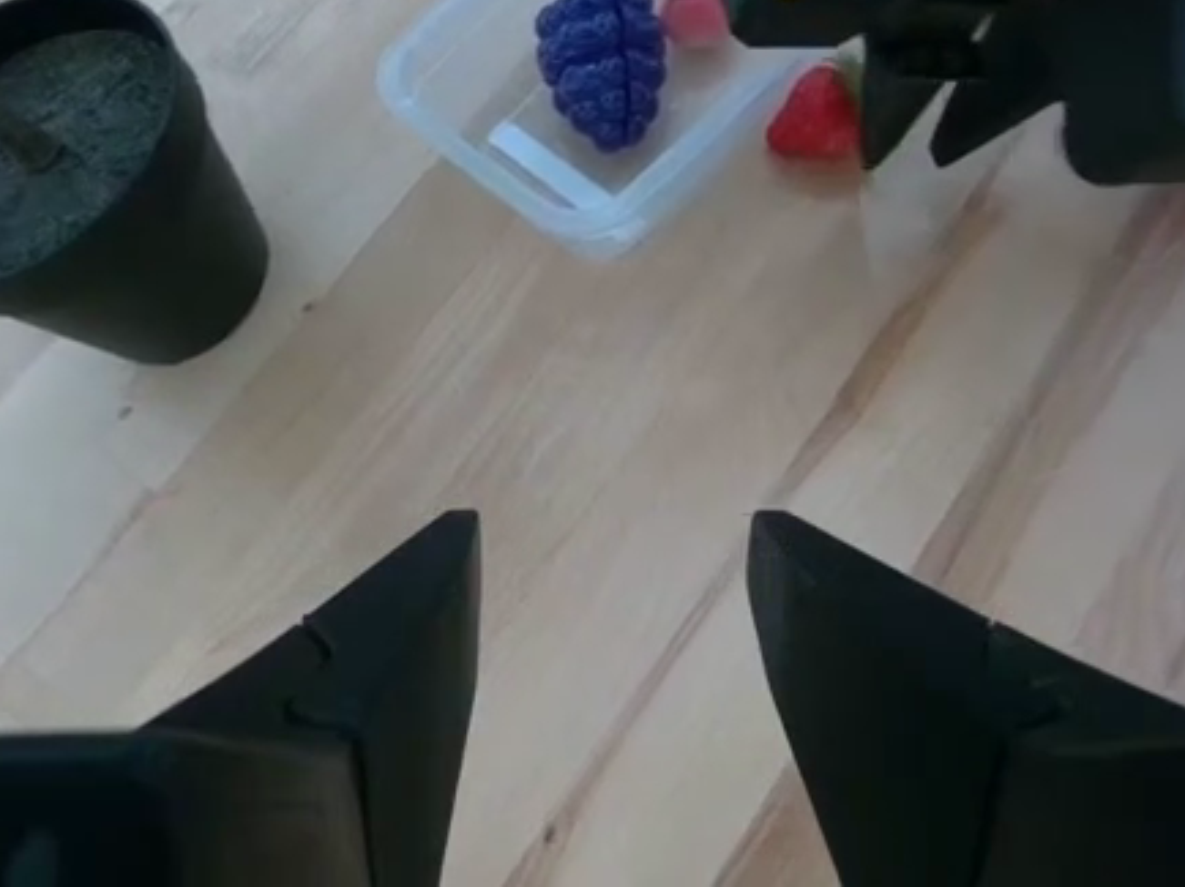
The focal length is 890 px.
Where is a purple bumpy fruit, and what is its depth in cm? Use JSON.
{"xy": [602, 53], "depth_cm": 31.5}
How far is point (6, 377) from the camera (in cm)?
36.7
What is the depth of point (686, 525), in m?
0.288
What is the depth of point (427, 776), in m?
0.077
